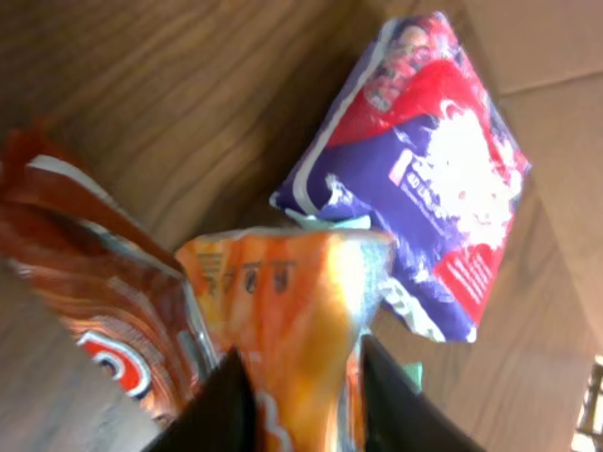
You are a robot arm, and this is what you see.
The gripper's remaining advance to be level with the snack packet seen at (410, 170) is 0.10 m.
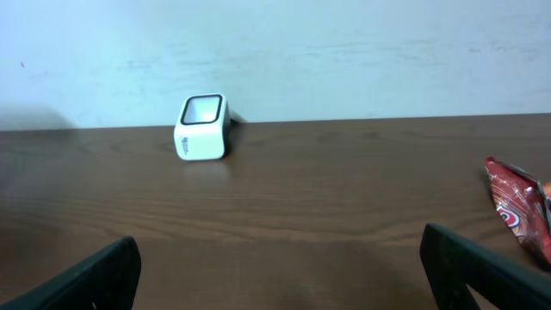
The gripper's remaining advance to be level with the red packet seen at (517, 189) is 0.21 m.
